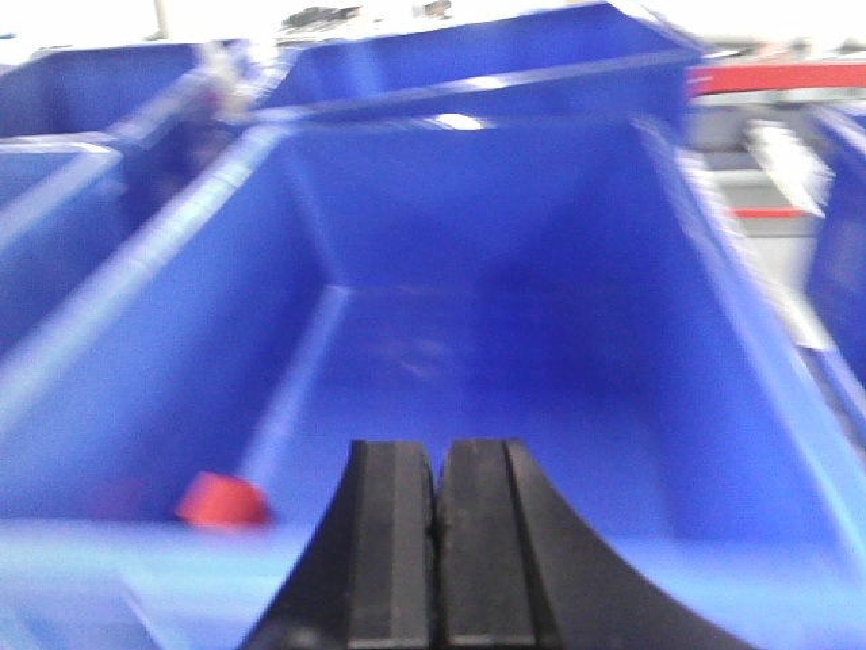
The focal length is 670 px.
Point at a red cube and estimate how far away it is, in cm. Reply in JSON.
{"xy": [221, 501], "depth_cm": 41.9}
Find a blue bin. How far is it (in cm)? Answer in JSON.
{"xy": [541, 271], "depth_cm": 66.3}
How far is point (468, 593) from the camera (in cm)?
7.8
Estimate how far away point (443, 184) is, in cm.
62.6
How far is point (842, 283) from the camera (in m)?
0.548
